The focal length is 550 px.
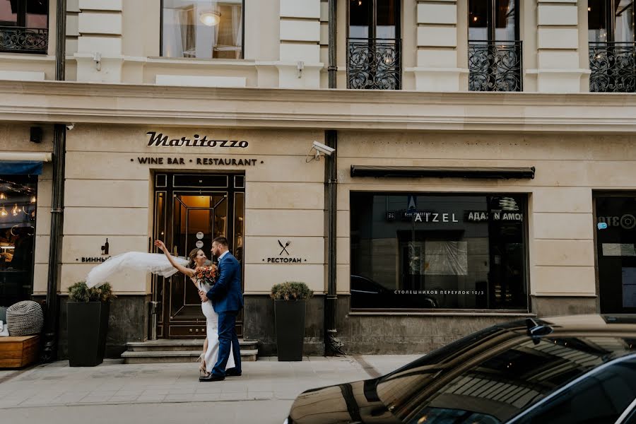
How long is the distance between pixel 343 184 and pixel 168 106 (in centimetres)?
350

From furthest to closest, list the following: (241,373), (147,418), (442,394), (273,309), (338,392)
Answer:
(273,309) → (241,373) → (147,418) → (338,392) → (442,394)

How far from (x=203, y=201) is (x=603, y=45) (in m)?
8.35

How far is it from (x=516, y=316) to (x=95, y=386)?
7276 mm

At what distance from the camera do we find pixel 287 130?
10359mm

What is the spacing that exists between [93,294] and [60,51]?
4443 mm

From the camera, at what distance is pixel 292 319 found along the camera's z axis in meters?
9.48

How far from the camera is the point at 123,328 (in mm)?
9844

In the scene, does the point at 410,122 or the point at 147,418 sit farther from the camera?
the point at 410,122

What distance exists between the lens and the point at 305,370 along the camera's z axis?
28.8 feet

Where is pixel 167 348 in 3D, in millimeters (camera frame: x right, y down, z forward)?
(-2646, 2397, 9727)

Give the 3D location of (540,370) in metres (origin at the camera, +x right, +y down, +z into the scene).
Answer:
(1.03, 0.74, 2.56)

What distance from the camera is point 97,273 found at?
27.7 ft

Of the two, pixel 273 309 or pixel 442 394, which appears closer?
pixel 442 394

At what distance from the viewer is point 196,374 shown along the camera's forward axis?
8461 millimetres

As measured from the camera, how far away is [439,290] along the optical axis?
1057 centimetres

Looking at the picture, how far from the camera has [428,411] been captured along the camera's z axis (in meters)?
2.74

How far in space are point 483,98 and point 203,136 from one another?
5.26m

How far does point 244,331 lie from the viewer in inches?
395

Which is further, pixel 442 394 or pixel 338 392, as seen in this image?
pixel 338 392

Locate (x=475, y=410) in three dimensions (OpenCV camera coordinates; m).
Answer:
(0.73, 0.92, 2.56)

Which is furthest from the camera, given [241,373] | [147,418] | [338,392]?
[241,373]

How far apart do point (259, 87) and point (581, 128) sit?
6.02 meters
